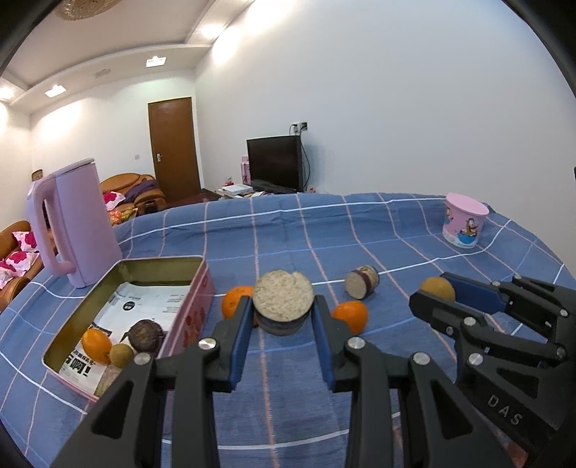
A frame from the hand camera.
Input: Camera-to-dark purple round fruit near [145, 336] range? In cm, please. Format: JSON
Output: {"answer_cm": 16.6}
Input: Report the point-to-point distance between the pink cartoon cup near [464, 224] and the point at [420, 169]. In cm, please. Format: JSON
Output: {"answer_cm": 83.0}
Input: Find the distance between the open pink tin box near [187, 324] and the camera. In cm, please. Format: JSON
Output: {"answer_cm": 17.7}
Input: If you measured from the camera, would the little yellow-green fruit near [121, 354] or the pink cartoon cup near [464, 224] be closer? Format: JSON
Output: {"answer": "little yellow-green fruit"}
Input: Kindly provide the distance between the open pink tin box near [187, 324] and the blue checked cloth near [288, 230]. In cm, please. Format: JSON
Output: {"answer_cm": 24.6}
